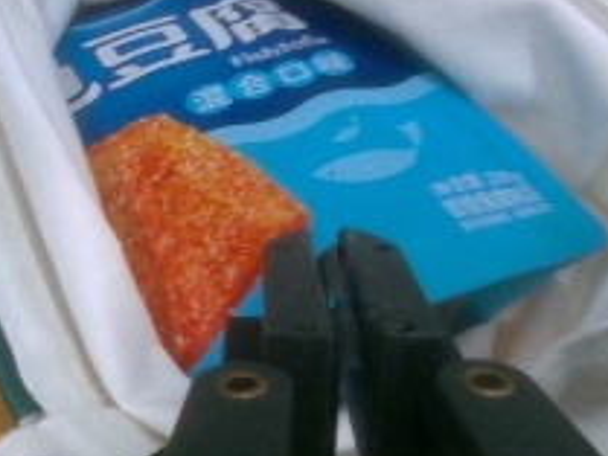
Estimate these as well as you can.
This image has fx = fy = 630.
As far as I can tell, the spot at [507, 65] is two hundred seven millimetres from the camera.
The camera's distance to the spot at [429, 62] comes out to two hundred twenty-two millimetres.
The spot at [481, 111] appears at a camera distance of two hundred twelve millimetres.
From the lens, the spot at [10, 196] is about one hundred fifty-nine millimetres away.
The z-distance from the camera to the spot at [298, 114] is one hundred ninety-nine millimetres.
